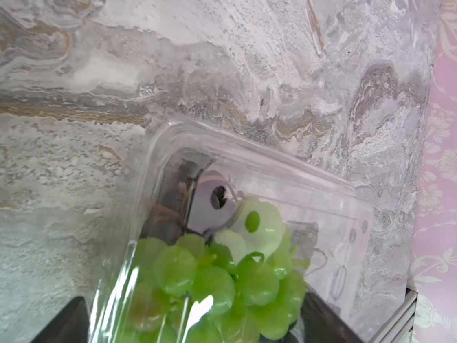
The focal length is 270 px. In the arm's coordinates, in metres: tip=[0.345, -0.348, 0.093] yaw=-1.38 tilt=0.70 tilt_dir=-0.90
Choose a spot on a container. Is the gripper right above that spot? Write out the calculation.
Container: at (251, 182)
Going straight down, the gripper lands at: (115, 228)
Gap right in the picture ≈ 0.110 m
Gap up in the picture ≈ 0.007 m
Picture right, in the arm's axes = (cos(yaw), sin(yaw)) = (cos(-1.38), sin(-1.38)) = (0.190, -0.982)
Picture up, in the arm's axes = (-sin(yaw), cos(yaw)) = (0.982, 0.190)
Move = gap right × picture right + gap up × picture up = 0.110 × (0.190, -0.982) + 0.007 × (0.982, 0.190) = (0.028, -0.107) m
Goal = tip + move = (0.345, -0.348) + (0.028, -0.107) = (0.373, -0.455) m
Length of the move = √(0.028² + (-0.107)²) = 0.111 m
Lined up (within 0.02 m)? 0.111 ≥ 0.02, so no
